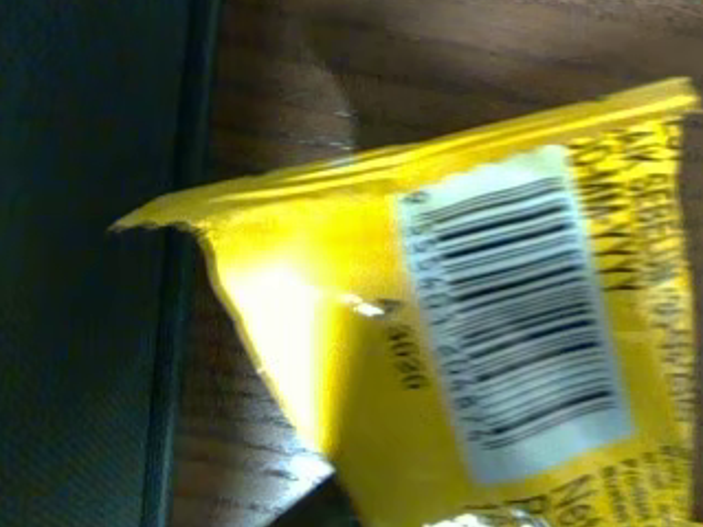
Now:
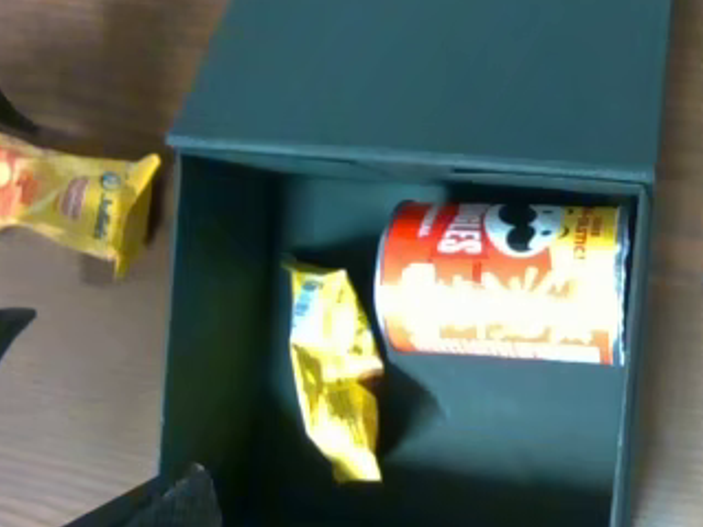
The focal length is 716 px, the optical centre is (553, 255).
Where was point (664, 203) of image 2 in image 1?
out of view
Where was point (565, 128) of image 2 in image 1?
out of view
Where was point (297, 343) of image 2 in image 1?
out of view
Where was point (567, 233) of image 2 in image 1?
out of view
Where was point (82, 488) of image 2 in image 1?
out of view
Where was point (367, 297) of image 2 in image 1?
out of view
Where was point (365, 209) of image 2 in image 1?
out of view
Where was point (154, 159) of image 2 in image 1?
out of view
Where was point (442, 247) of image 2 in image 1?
out of view
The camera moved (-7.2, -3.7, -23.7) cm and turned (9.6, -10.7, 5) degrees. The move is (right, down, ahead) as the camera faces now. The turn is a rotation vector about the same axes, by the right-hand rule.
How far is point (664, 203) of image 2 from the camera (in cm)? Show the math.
Match in image 1: out of view, so can't triangulate
Depth by eye ≈ 34.3 cm
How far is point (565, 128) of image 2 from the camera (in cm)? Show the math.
Match in image 1: out of view, so can't triangulate
Depth by eye ≈ 27.2 cm
